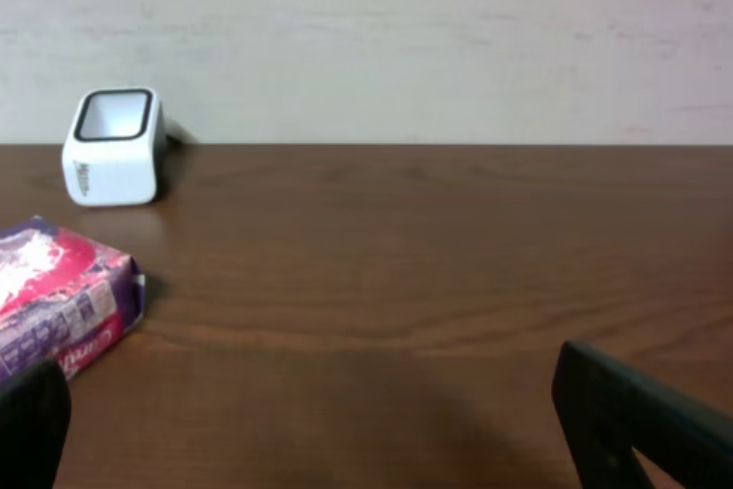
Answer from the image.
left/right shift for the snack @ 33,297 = 16cm left.
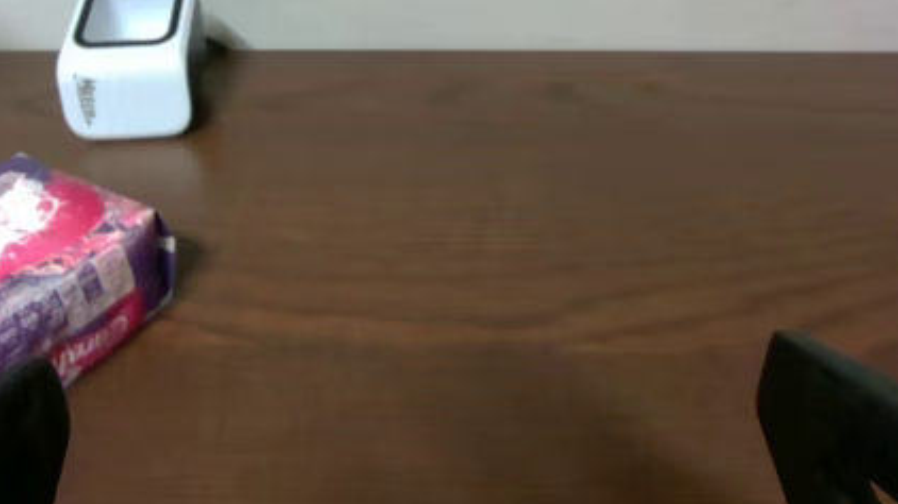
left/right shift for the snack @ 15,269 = 16cm left.
